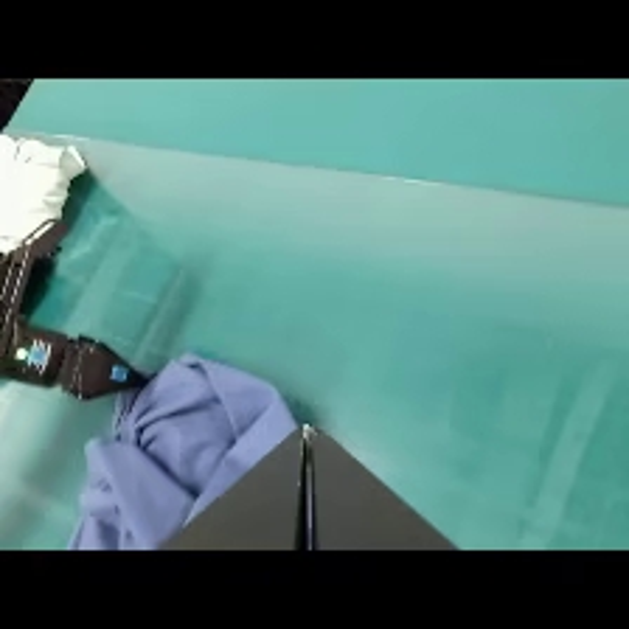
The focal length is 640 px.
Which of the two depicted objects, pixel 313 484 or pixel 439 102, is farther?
pixel 439 102

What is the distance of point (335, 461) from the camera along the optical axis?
14.3 cm

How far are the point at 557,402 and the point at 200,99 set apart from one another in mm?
622

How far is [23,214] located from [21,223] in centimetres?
1.2

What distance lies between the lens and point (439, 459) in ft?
1.937

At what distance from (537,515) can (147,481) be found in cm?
35.3

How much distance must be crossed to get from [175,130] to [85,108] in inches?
7.25

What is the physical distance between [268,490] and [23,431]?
71.3 centimetres

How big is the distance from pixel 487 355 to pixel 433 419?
0.265ft

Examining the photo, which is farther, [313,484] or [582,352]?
[582,352]

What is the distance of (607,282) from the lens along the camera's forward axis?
602mm

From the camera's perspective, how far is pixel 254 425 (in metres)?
0.611

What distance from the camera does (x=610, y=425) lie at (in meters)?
0.552

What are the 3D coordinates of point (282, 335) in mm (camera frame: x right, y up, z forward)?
(10, 15, 700)

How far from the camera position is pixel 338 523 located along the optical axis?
116mm

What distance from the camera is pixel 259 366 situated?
694 millimetres

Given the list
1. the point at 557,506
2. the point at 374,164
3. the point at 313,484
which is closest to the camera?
the point at 313,484

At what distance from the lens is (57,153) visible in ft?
2.823

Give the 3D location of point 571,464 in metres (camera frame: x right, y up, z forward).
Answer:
(0.255, -0.098, 0.551)

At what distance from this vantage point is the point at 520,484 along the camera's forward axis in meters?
0.558

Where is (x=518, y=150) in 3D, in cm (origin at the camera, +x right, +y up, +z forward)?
(26.3, 21.4, 69.2)

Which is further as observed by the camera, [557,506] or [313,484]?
[557,506]

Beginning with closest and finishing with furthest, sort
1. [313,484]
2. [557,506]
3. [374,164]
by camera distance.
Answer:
1. [313,484]
2. [557,506]
3. [374,164]
